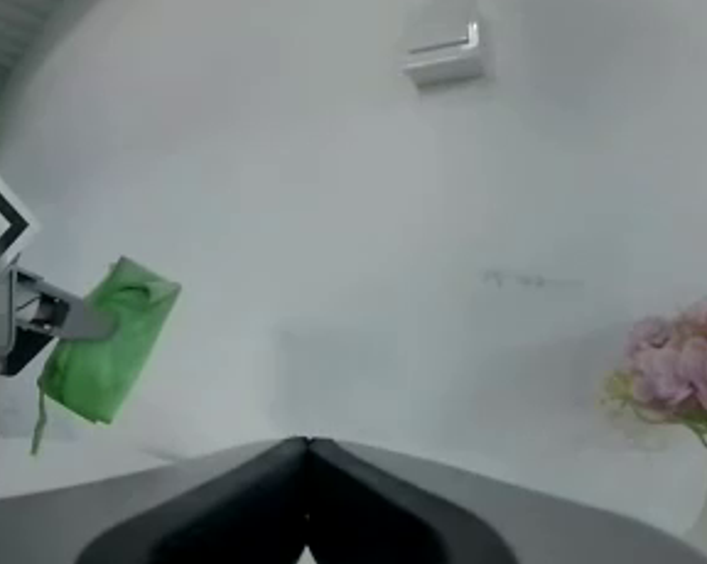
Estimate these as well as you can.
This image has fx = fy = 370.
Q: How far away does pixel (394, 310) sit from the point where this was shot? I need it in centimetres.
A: I'd say 42.1 cm.
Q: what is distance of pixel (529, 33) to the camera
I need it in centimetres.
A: I'd say 35.2 cm.
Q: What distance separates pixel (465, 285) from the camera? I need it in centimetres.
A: Around 38.5 cm.
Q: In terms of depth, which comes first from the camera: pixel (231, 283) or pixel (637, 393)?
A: Pixel (637, 393), it seems.
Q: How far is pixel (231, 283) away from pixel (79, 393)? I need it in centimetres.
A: About 31.6 cm, straight-line.
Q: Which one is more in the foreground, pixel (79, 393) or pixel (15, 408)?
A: Pixel (79, 393) is nearer.
